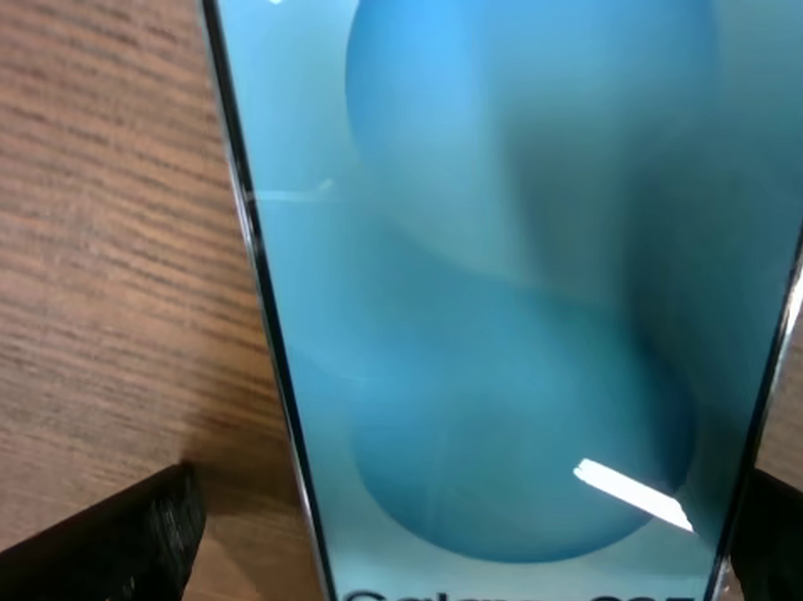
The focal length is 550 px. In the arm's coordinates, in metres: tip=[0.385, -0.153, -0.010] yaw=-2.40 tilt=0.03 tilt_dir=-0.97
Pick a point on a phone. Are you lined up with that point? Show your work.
Phone: at (532, 169)
Where the gripper would land: (466, 497)
Error right in the picture ≈ 0.007 m
Error up in the picture ≈ 0.058 m
Picture right, in the arm's axes = (cos(yaw), sin(yaw)) = (cos(-2.40), sin(-2.40)) = (-0.737, -0.675)
Picture up, in the arm's axes = (-sin(yaw), cos(yaw)) = (0.675, -0.737)
Move = error right · picture right + error up · picture up = 0.007 · (-0.737, -0.675) + 0.058 · (0.675, -0.737) = (0.034, -0.047) m
New position = tip + move = (0.385, -0.153) + (0.034, -0.047) = (0.419, -0.200) m
Length of the move = √(0.034² + (-0.047)²) = 0.058 m
Lined up (within 0.02 m)? 0.058 ≥ 0.02, so no
